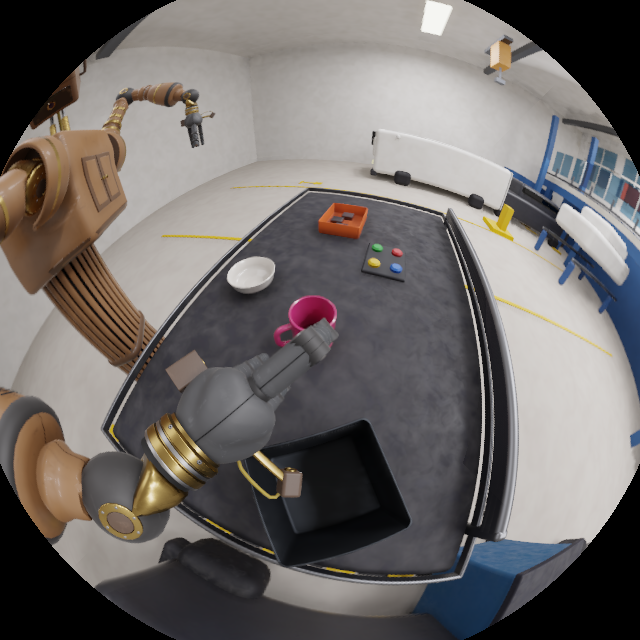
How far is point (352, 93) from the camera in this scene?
4.273 meters

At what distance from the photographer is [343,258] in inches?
24.66

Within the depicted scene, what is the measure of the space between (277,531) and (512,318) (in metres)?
2.639

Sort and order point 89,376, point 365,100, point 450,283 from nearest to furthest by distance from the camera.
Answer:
point 450,283 → point 89,376 → point 365,100

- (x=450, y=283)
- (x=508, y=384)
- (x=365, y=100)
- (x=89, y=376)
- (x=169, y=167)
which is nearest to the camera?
(x=508, y=384)

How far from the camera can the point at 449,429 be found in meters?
0.310

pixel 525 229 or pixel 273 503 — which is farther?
pixel 525 229

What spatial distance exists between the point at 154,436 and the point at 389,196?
15.299 feet

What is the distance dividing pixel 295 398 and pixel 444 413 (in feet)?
0.946

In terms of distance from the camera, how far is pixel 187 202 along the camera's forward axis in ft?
13.059

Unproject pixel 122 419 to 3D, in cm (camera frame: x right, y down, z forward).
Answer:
(-45.2, 22.8, 29.3)

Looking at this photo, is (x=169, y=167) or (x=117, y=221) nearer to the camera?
(x=117, y=221)

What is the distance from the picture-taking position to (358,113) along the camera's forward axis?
488.4 centimetres

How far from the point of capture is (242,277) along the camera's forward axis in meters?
0.554

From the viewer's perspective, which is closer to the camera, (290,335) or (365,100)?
(290,335)

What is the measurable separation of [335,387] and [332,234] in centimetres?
54.8

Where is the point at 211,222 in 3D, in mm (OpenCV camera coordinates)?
(-1793, -1611, 2921)

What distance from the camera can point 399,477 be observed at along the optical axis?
26.6cm

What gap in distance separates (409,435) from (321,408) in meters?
0.167

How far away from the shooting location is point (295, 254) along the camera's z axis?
641 millimetres

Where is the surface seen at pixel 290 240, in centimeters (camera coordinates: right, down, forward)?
(-10.3, -27.7, 69.8)

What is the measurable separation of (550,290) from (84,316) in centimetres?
502.6

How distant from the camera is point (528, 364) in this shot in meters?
1.287
